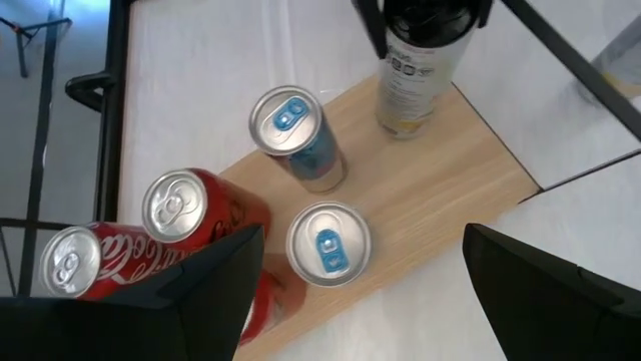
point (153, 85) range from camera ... 47.5 cm
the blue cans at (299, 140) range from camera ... 21.6 cm
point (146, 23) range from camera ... 50.3 cm
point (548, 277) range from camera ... 6.7 cm
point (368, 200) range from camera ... 33.0 cm
